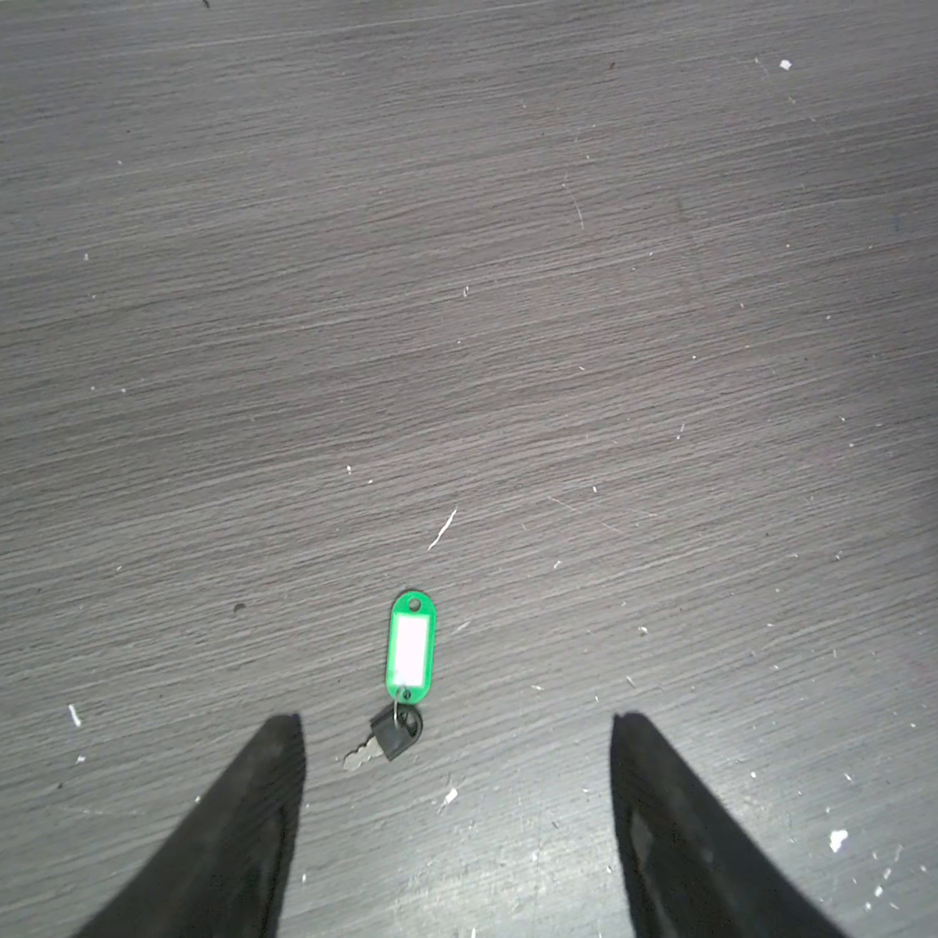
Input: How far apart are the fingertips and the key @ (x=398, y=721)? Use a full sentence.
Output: The gap from the gripper tips to the key @ (x=398, y=721) is around 17 cm.
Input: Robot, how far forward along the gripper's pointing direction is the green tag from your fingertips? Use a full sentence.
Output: Projected onto the approach axis, the distance from the fingertips to the green tag comes to 13 cm.
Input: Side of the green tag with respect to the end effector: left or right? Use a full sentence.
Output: To reach the green tag, the hand has to go left.
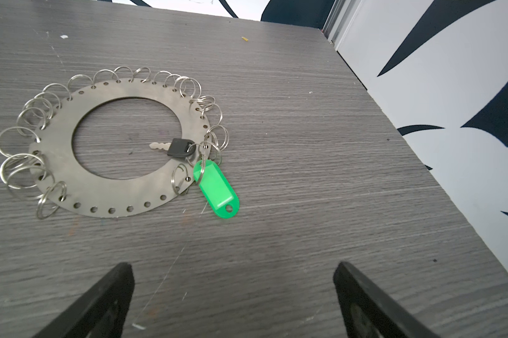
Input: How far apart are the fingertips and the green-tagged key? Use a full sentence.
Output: The gap from the gripper tips to the green-tagged key is around 6 cm.
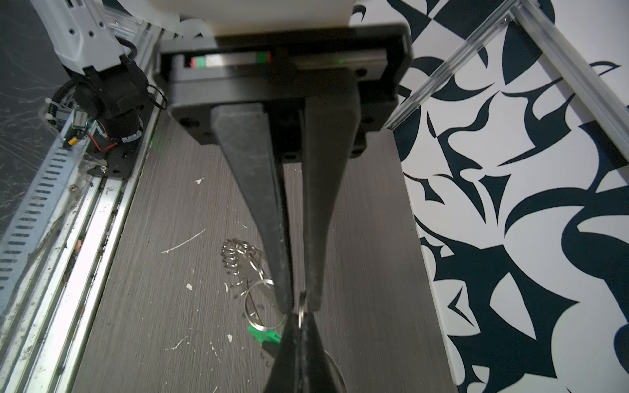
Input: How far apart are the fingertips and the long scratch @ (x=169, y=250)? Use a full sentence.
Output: The gap from the gripper tips to the long scratch @ (x=169, y=250) is around 37 cm.
